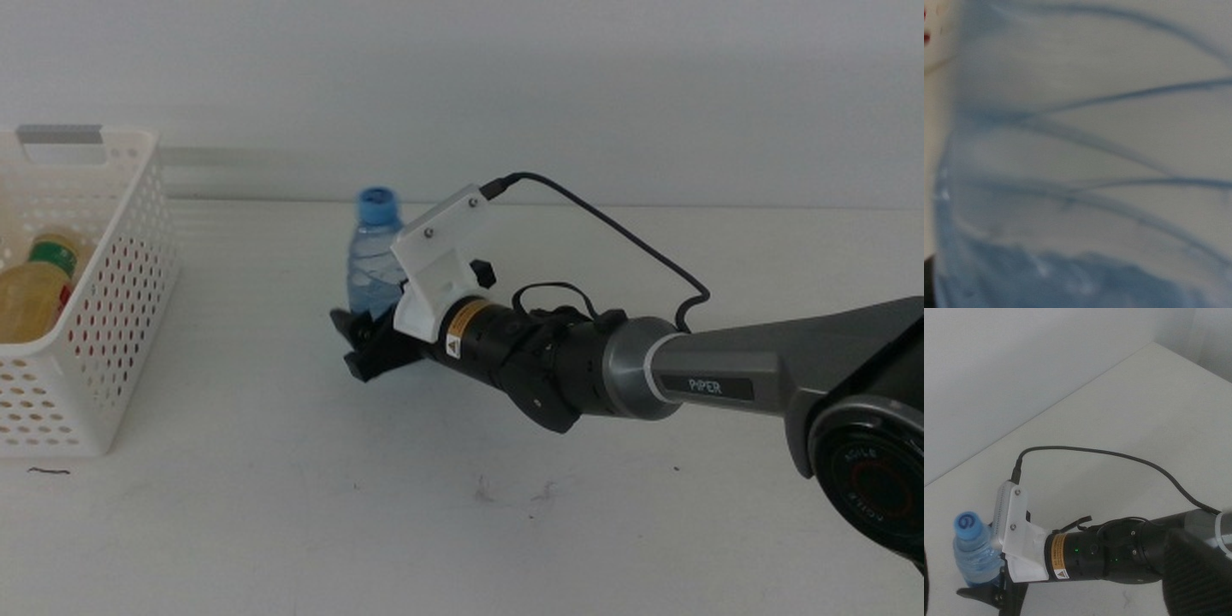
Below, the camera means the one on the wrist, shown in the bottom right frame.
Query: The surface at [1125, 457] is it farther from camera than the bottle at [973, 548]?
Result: yes
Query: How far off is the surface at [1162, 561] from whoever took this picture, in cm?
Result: The depth is 39.4 cm.
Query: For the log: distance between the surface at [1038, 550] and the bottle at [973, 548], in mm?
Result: 77 mm
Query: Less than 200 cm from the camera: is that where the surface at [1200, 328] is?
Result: yes
